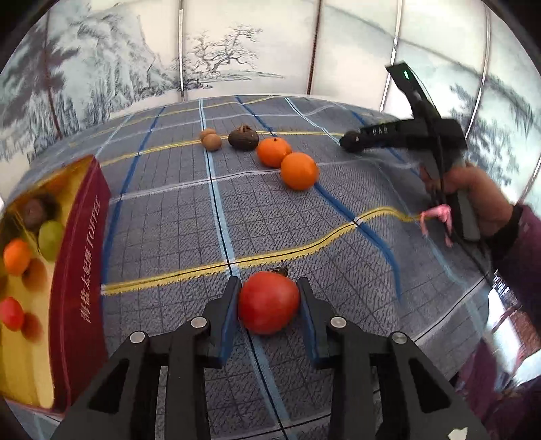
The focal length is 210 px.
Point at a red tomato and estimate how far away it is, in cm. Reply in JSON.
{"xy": [268, 302], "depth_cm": 9.7}
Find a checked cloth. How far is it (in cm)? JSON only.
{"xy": [168, 237], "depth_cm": 15.4}
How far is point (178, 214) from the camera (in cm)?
17.2
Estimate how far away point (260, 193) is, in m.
0.198
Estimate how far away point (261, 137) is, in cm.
28.9
